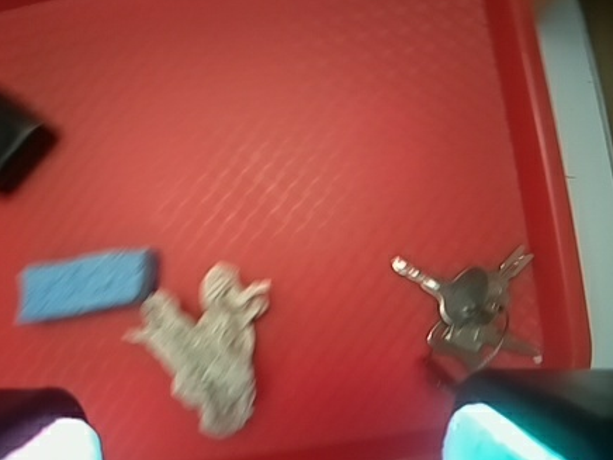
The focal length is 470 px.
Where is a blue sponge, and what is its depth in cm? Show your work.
Position in the image: (99, 282)
Endpoints: (21, 295), (157, 272)
Apparent span = √((157 - 21)² + (295 - 272)²) = 138 px
Physical span ≈ 7.1 cm
Depth = focal length · physical span / apparent span = 470 · 7.1 / 138 = 24.2 cm
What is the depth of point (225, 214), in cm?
24.7
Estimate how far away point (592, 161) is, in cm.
24.1
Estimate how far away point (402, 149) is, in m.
0.244
